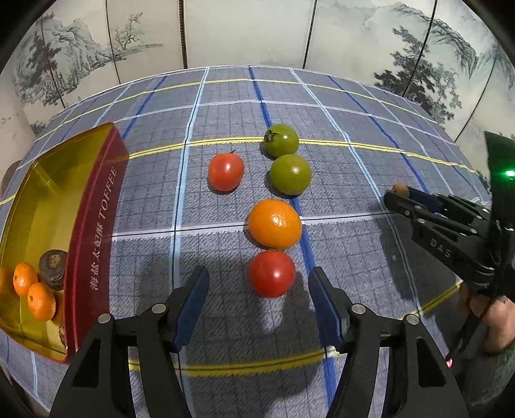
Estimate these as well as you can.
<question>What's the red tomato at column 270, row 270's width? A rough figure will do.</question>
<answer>approx. 29 millimetres</answer>
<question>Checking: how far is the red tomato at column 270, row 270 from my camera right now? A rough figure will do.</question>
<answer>approx. 115 millimetres</answer>
